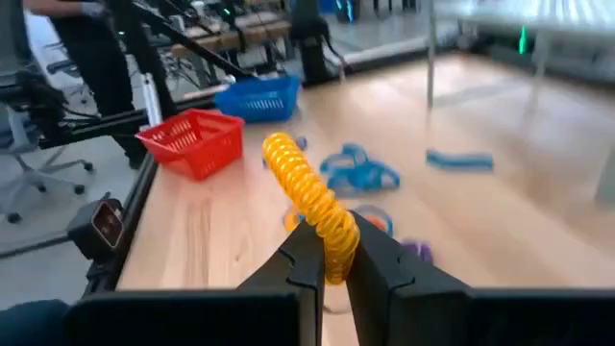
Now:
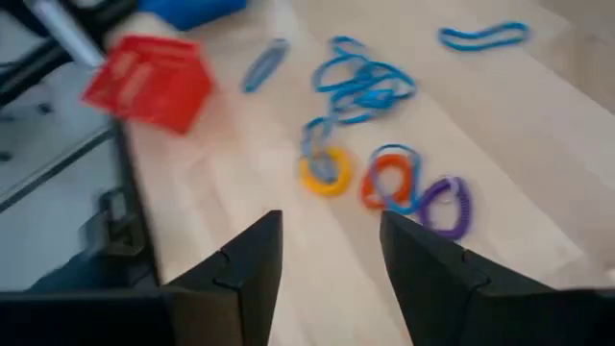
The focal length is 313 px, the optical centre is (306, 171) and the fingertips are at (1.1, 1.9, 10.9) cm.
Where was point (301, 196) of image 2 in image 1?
[278, 237]
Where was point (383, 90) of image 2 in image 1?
[372, 173]
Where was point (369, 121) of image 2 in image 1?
[357, 198]
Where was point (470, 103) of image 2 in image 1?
[444, 197]
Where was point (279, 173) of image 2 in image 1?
[267, 220]
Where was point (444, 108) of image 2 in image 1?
[422, 197]
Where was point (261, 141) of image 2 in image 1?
[262, 197]
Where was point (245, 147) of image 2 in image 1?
[247, 199]
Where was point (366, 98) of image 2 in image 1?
[358, 178]
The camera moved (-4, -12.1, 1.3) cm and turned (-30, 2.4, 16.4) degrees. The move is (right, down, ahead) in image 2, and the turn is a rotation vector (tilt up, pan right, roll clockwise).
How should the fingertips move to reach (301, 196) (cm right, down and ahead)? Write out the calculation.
Match in image 1: (278, 237)
Lens distortion: small
Corrected for the turn = (278, 237) rotated by (30, -2.4, -16.4) degrees = (260, 79)
Shift in y = 79 - 196 = -117 px
Pixels from centre = 79 - 171 = -92 px
Depth = (focal length * move down - pixels from centre * move ahead) / shift = (313 * (-12.1) - (-92) * 1.3) / (-117) = (-3787.3 - (-119.6)) / (-117) = -3667.7 / (-117) = 31.3 cm
Right of the camera = (x - centre x) * depth / focal length = (301 - 306) * 31.3 / 313 = -0.5 cm
Down from the camera = (y - centre y) * depth / focal length = (196 - 171) * 31.3 / 313 = 2.5 cm
Offset = (right, down, depth) - fingertips = (-0.5, 2.5, 31.3) - (1.1, 1.9, 10.9) = (-1.6, 0.6, 20.4) cm
Between the fingers? no
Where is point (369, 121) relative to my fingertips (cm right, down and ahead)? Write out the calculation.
Match in image 1: (357, 198)
Lens distortion: small
Corrected for the turn = (357, 198) rotated by (30, -2.4, -16.4) degrees = (329, 11)
Shift in y = 11 - 121 = -110 px
Pixels from centre = 11 - 171 = -160 px
Depth = (focal length * move down - pixels from centre * move ahead) / shift = (313 * (-12.1) - (-160) * 1.3) / (-110) = (-3787.3 - (-208)) / (-110) = -3579.3 / (-110) = 32.5 cm
Right of the camera = (x - centre x) * depth / focal length = (369 - 306) * 32.5 / 313 = 6.5 cm
Down from the camera = (y - centre y) * depth / focal length = (121 - 171) * 32.5 / 313 = -5.2 cm
Offset = (right, down, depth) - fingertips = (6.5, -5.2, 32.5) - (1.1, 1.9, 10.9) = (5.4, -7.1, 21.6) cm
Between the fingers? no
